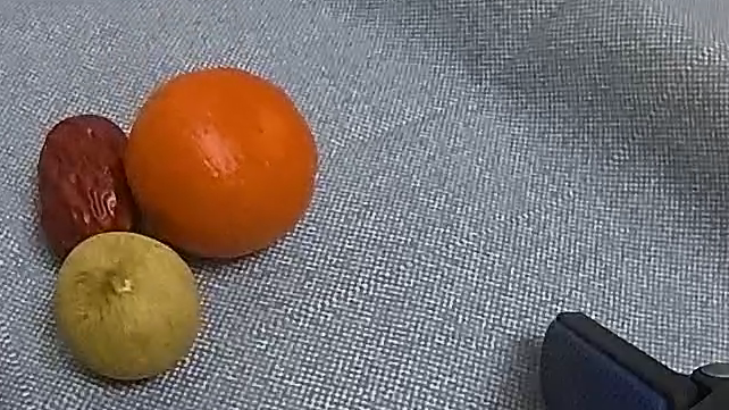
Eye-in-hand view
Of the left or right border of the picture, which does the yellow-green fruit near (126, 296) sit away from? -> right
If the yellow-green fruit near (126, 296) were pushed sideways toward the image's middle, would it go left or right? -> right
